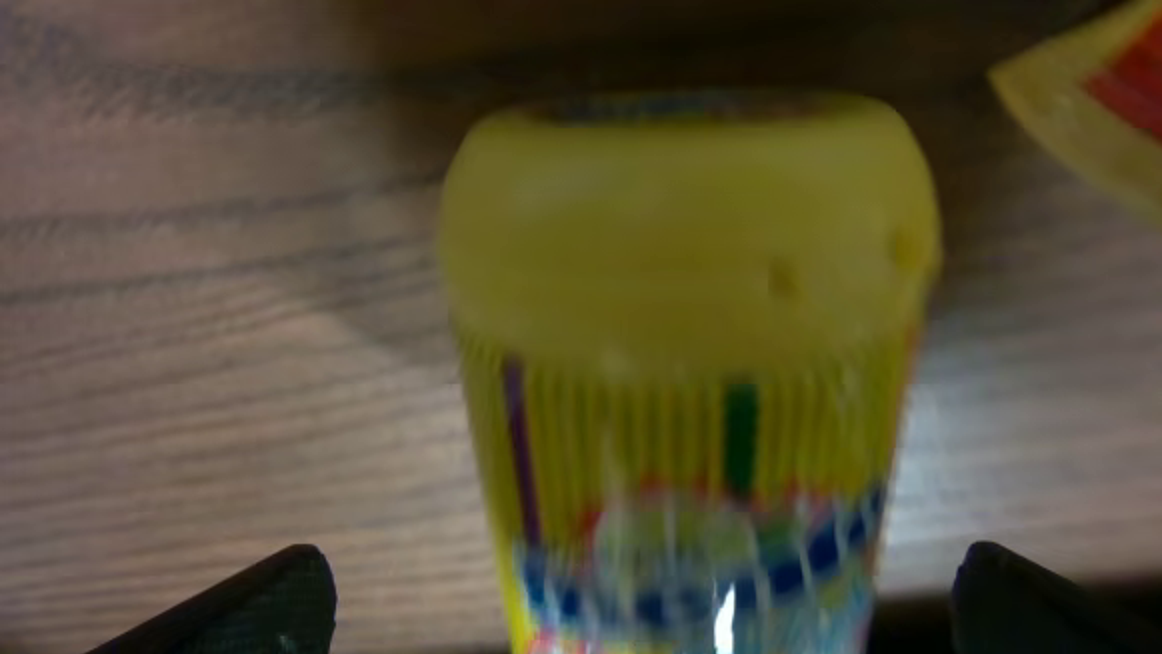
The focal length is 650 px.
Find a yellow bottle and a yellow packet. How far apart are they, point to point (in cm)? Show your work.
Yellow bottle: pixel (691, 231), depth ≈ 5.5 cm
Yellow packet: pixel (1145, 93), depth ≈ 8.1 cm
Offset across the image ≈ 6.4 cm
Depth offset = 8.1 - 5.5 = 2.6 cm
Distance = √(offset across the image² + depth offset²) = √(6.4² + 2.6²) = 6.9 cm
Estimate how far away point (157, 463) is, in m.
0.145
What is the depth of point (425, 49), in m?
0.101
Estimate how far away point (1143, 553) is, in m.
0.128
